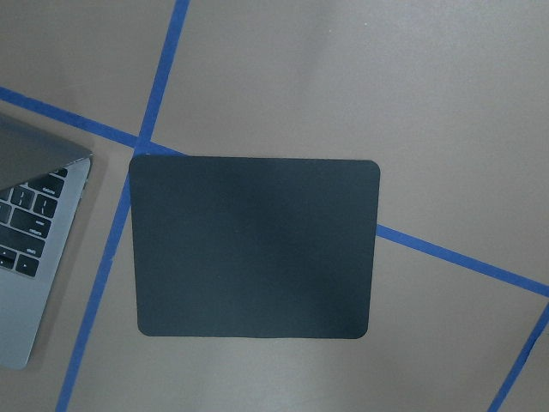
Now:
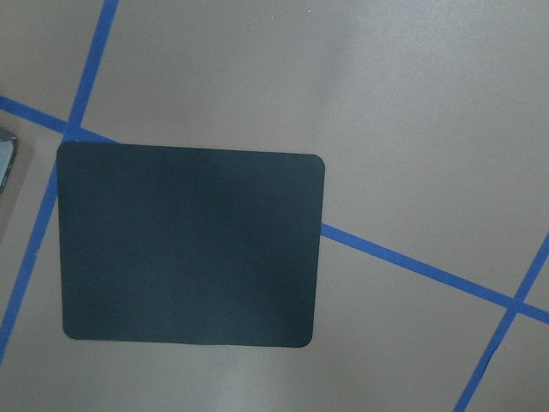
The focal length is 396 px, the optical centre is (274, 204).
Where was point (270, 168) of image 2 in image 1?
[328, 174]
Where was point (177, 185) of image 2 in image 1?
[241, 193]
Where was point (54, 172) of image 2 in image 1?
[127, 184]
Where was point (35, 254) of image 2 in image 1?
[111, 260]
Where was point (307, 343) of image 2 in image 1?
[362, 335]
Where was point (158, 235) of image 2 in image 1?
[224, 239]
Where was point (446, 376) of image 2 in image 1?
[492, 362]
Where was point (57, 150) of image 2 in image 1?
[129, 163]
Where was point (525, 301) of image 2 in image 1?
out of view
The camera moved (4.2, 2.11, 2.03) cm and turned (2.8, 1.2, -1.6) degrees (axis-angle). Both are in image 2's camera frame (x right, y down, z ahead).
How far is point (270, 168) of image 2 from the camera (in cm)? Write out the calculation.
Same point in image 1: (328, 174)
Lens distortion: small
With the camera's turn undone = (328, 174) rotated by (-2.8, -1.2, 1.6) degrees = (320, 195)
Shift in x = 320 − 270 = 50 px
Pixels from centre = 320 − 274 = 46 px
Depth = (focal length × move right − pixels from centre × move ahead) / shift = (396 × 4.2 − 46 × 2.03) / 50 = (1663.2 − 93.38) / 50 = 1569.82 / 50 = 31.4 cm
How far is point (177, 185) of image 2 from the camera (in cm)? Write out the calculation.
Same point in image 1: (241, 193)
Lens distortion: small
With the camera's turn undone = (241, 193) rotated by (-2.8, -1.2, 1.6) degrees = (233, 211)
Shift in x = 233 − 177 = 56 px
Pixels from centre = 233 − 274 = -41 px
Depth = (focal length × move right − pixels from centre × move ahead) / shift = (396 × 4.2 − (-41) × 2.03) / 56 = (1663.2 − (-83.23)) / 56 = 1746.43 / 56 = 31.2 cm
